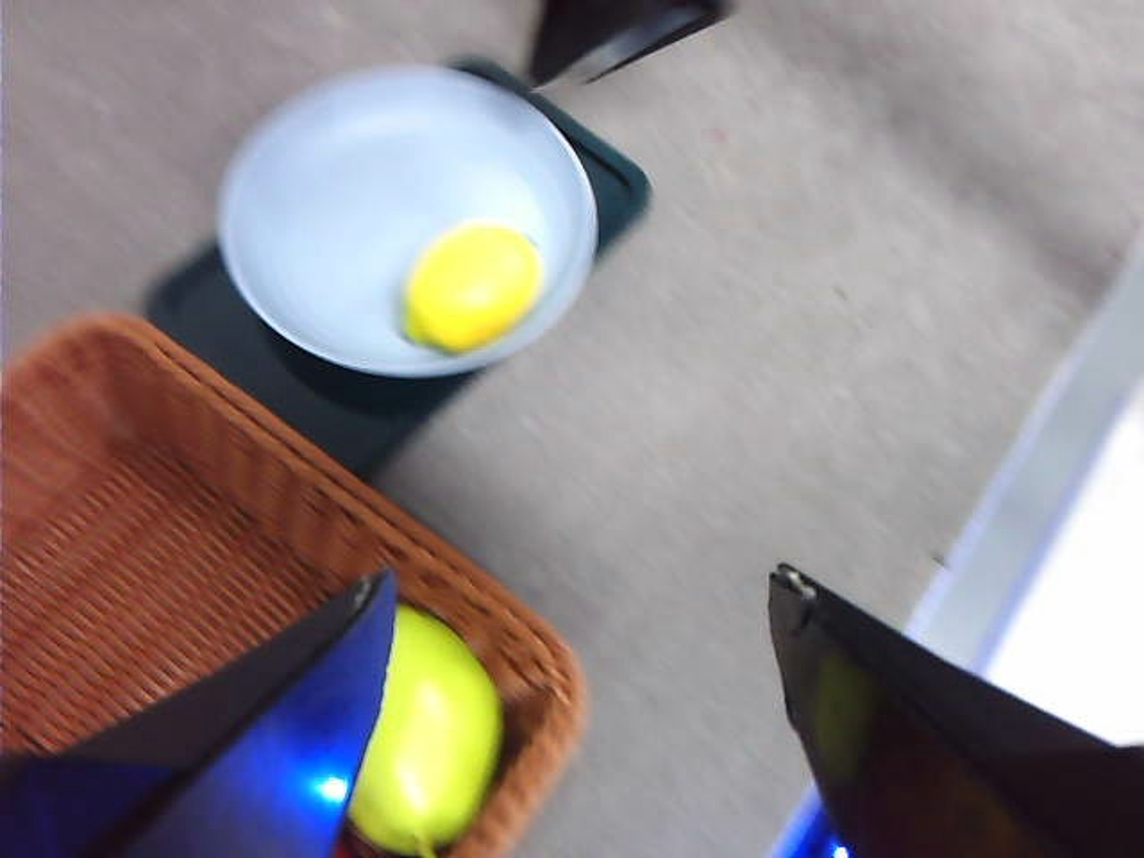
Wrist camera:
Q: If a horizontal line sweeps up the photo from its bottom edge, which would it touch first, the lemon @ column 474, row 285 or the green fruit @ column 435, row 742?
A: the green fruit
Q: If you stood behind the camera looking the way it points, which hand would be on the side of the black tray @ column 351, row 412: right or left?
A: left
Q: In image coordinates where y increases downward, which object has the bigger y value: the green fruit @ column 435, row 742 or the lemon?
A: the green fruit
